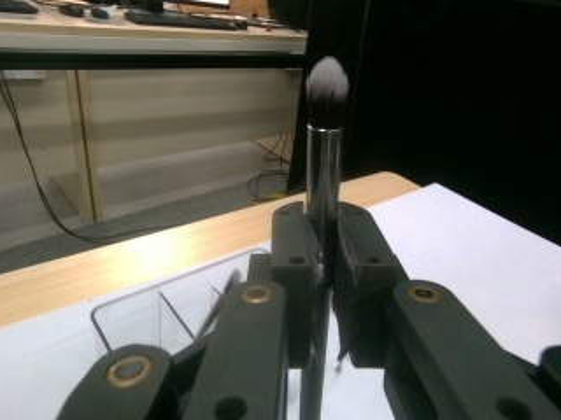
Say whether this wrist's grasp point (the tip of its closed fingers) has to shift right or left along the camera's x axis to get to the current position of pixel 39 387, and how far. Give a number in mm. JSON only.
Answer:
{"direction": "left", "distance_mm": 187}

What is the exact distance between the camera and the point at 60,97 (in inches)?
48.91

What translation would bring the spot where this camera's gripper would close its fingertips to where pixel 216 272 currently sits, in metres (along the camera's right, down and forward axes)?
(-0.056, 0.037, 0.158)

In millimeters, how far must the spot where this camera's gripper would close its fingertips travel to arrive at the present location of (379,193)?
594

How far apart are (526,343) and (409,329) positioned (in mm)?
417

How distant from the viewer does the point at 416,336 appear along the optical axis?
0.060 m

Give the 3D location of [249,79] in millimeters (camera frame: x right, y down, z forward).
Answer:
(-138, -590, 1717)

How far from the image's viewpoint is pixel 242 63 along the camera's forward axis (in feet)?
3.857

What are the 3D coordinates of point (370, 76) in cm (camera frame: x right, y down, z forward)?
(34.6, -51.3, 144.9)

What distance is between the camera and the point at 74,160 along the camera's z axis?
137.1 cm

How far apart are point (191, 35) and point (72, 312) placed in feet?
4.363

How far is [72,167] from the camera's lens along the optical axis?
4.527 ft

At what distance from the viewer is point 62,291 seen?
0.389m

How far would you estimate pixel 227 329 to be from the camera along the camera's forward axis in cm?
6.1

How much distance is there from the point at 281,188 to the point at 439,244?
1.575 meters

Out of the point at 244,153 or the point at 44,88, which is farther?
the point at 244,153

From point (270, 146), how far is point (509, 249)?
6.128 feet

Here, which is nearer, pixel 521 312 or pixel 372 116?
pixel 521 312

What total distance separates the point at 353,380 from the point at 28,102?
1306mm

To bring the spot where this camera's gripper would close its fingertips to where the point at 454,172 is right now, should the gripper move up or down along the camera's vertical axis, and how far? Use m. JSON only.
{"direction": "up", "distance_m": 0.133}

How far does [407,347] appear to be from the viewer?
0.209 feet

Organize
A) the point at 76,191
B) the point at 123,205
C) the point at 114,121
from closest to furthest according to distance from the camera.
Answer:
the point at 114,121 < the point at 76,191 < the point at 123,205

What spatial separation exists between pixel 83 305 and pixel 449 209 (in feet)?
1.772

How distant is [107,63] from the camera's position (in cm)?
92.4

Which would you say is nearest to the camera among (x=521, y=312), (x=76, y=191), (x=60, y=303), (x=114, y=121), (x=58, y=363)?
(x=58, y=363)

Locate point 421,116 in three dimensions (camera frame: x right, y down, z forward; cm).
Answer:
(49.0, -32.6, 131.4)

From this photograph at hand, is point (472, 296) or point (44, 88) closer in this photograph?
point (472, 296)
